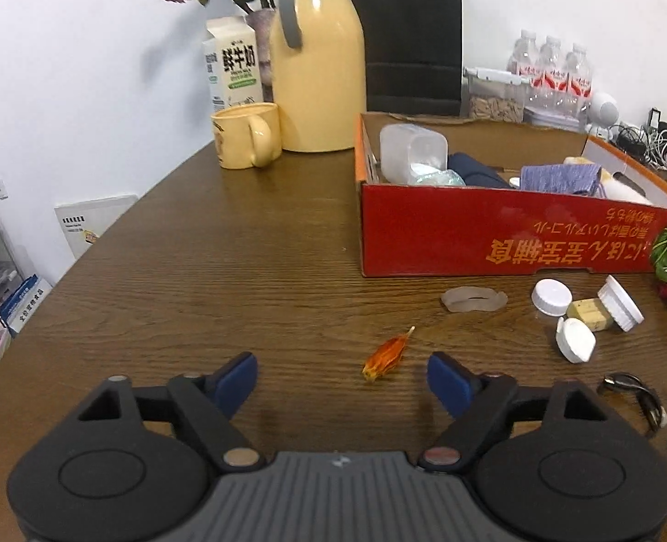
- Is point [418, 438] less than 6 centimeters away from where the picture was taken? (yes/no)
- no
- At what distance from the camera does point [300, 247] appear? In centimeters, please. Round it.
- approximately 28 centimeters
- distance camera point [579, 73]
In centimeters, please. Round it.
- approximately 49 centimeters
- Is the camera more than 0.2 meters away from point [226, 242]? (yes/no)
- yes
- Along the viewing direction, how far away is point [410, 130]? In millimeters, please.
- approximately 294 millimeters
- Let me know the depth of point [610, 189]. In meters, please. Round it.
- approximately 0.22 meters
